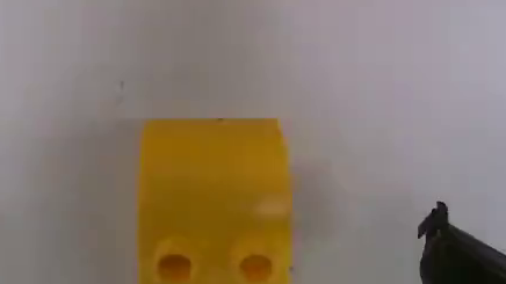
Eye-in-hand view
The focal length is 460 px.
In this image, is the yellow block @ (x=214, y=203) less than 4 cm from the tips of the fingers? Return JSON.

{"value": true}

